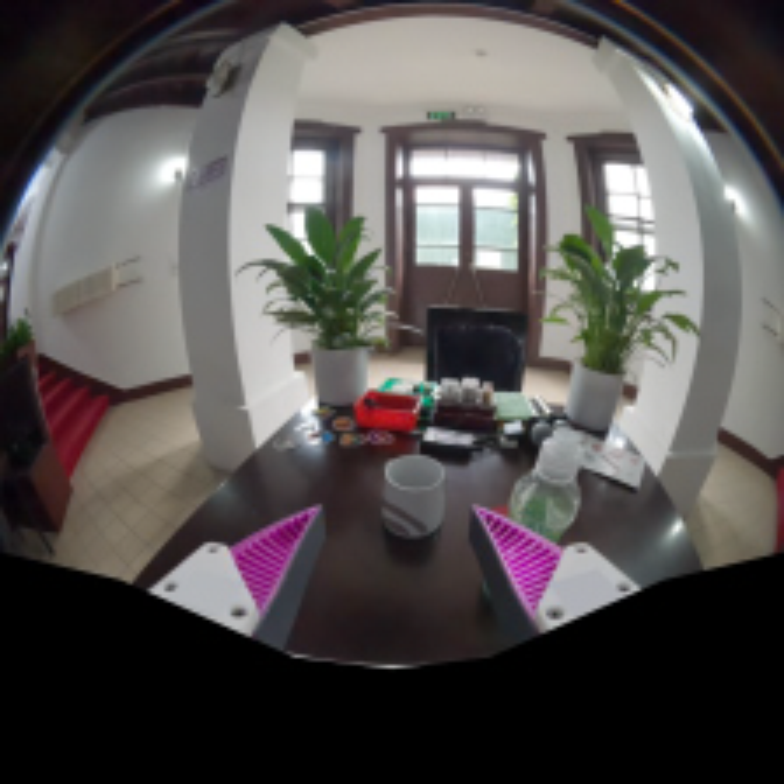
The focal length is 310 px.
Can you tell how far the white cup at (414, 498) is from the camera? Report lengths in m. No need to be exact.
0.38 metres
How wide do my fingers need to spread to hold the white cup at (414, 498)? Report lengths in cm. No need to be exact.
8 centimetres
